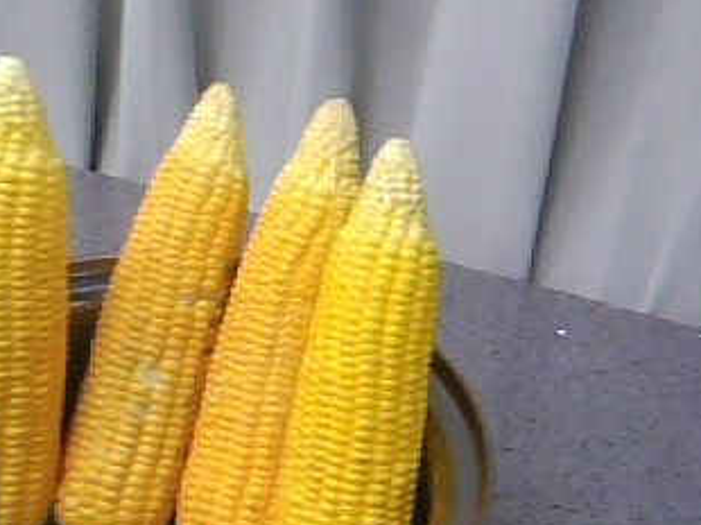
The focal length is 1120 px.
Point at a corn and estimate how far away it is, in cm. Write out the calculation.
Position in the image: (358, 408)
Edges: (297, 388), (427, 406)
Span in pixels = √((427 - 297)² + (406 - 388)²) = 131 px
Physical span ≈ 4.6 cm
Distance from the camera = focal length × physical span / span in pixels = 1120 × 4.6 / 131 = 39.3 cm
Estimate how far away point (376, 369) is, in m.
0.38
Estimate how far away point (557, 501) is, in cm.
57.2
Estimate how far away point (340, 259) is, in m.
0.39
